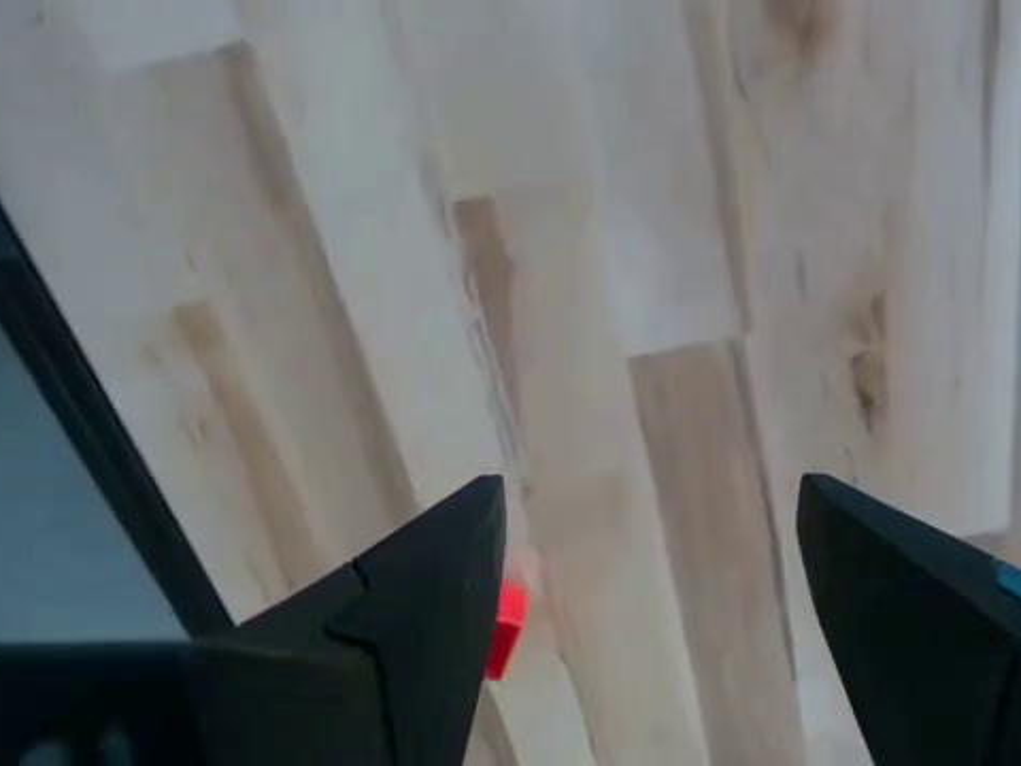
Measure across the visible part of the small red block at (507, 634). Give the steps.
True span ≈ 3.6 cm
Edge pixels: (499, 679), (518, 583)
Apparent span = √((518 − 499)² + (679 − 583)²) = 98 px
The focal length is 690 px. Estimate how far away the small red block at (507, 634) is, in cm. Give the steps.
Distance from the camera = focal length × true span ÷ apparent span = 690 × 3.6 ÷ 98 = 25.3 cm
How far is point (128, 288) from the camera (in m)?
0.225
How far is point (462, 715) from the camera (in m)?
0.084
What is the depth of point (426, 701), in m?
0.071
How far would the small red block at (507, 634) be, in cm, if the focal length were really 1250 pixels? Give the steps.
Distance from the camera = focal length × true span ÷ apparent span = 1250 × 3.6 ÷ 98 = 45.9 cm
